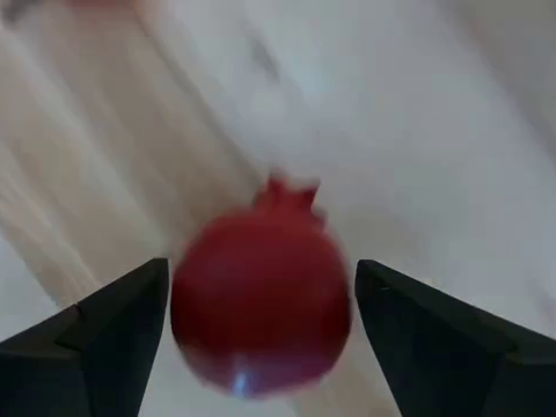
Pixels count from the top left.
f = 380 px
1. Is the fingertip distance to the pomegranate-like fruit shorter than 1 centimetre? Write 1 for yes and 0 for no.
0
